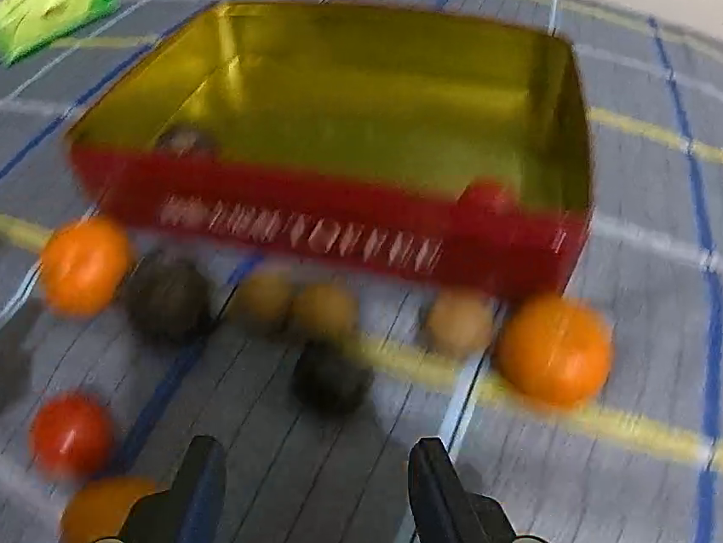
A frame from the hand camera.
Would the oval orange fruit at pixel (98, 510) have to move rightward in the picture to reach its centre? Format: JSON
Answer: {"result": "yes"}
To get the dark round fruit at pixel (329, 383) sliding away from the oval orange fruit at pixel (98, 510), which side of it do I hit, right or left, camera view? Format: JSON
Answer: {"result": "left"}
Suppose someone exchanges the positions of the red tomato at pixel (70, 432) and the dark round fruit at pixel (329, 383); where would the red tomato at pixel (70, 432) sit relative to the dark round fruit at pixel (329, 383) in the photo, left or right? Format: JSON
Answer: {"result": "right"}
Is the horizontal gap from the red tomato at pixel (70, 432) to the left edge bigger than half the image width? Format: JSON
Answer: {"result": "no"}
